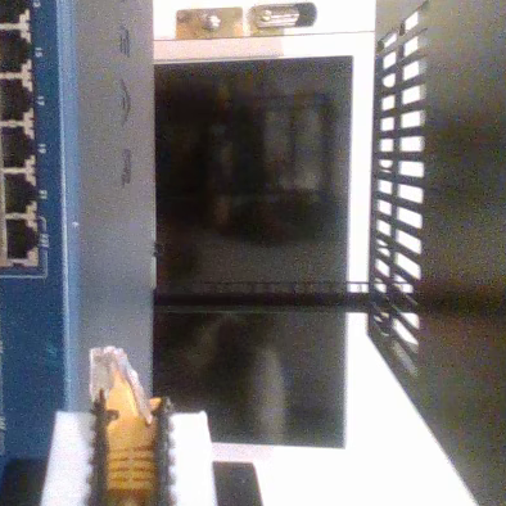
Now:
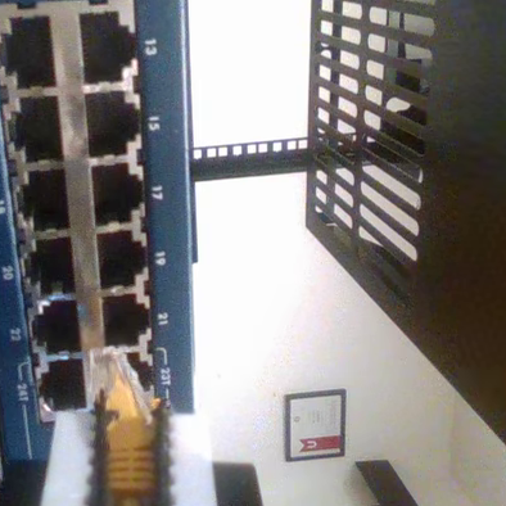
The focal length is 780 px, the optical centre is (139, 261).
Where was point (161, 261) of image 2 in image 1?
[41, 149]
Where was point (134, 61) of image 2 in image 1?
[26, 11]
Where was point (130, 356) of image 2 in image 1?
[19, 220]
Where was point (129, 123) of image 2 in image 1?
[22, 52]
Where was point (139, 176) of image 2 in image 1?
[29, 88]
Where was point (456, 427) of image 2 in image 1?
out of view
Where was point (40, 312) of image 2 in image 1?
out of view
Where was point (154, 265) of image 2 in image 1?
[37, 152]
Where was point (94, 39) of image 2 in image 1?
out of view
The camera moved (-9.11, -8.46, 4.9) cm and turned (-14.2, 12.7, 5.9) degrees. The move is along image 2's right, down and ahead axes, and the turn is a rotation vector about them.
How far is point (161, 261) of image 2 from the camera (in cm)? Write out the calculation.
Same point in image 1: (41, 149)
Lens distortion: small
Corrected for the turn = (41, 149) rotated by (14.2, -12.7, -5.9) degrees = (-181, -52)
Disparity in x = -181 - 161 = -342 px
Pixels from centre = -181 - 139 = -320 px
Depth = (focal length * move right - pixels from centre * move ahead) / disparity = (780 * (-9.11) - (-320) * 4.9) / (-342) = (-7105.8 - (-1568)) / (-342) = -5537.8 / (-342) = 16.2 cm
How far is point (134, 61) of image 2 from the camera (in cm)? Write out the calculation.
Same point in image 1: (26, 11)
Lens distortion: small
Corrected for the turn = (26, 11) rotated by (14.2, -12.7, -5.9) degrees = (-229, -227)
Disparity in x = -229 - 134 = -363 px
Pixels from centre = -229 - 139 = -368 px
Depth = (focal length * move right - pixels from centre * move ahead) / disparity = (780 * (-9.11) - (-368) * 4.9) / (-363) = (-7105.8 - (-1803.2)) / (-363) = -5302.6 / (-363) = 14.6 cm
